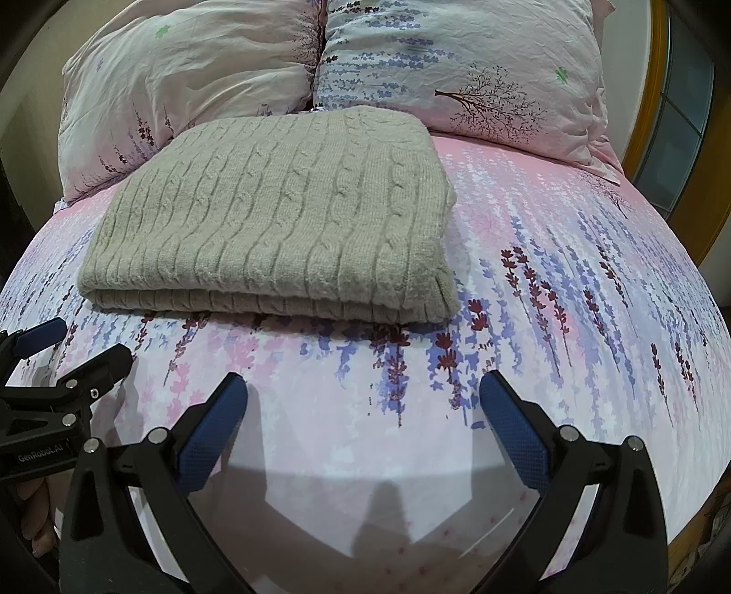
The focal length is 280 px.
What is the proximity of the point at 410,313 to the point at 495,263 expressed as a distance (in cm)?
7.7

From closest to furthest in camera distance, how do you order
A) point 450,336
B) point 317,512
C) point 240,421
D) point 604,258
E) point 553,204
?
point 317,512
point 240,421
point 450,336
point 604,258
point 553,204

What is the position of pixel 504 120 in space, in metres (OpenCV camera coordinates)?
(0.169, -0.215, 0.258)

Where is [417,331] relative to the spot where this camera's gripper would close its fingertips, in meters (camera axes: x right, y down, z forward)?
(0.024, -0.021, 0.002)

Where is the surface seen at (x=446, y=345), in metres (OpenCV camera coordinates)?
(0.038, 0.022, 0.126)

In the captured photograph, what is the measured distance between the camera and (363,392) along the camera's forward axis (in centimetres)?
11.2

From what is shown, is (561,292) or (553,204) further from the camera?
(553,204)

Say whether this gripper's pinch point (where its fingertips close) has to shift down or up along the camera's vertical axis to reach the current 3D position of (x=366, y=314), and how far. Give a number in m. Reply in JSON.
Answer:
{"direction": "up", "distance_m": 0.030}

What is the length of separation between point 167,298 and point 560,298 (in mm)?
230

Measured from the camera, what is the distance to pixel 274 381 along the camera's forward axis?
4.50 inches

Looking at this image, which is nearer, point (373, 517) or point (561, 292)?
point (373, 517)

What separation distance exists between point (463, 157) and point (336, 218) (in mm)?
213

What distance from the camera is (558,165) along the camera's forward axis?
0.939ft

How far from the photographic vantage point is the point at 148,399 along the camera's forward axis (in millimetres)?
102

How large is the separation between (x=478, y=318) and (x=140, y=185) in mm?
234

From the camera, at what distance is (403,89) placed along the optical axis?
0.255 m

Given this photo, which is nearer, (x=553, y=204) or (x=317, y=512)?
(x=317, y=512)

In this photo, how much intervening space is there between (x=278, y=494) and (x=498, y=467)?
8.6 cm

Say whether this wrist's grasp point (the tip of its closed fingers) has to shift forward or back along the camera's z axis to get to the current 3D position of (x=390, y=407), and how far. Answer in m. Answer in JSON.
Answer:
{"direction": "back", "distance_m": 0.021}

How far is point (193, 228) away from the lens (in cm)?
12.6

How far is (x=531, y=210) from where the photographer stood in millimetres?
202

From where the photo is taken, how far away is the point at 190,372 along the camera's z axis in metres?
0.115

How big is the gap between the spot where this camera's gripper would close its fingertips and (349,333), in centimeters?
2.2

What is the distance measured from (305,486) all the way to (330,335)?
0.069m

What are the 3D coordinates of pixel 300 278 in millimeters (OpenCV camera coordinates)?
(-24, -8, 106)

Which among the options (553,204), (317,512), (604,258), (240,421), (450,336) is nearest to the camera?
(317,512)

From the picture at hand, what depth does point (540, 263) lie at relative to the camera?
16.2cm
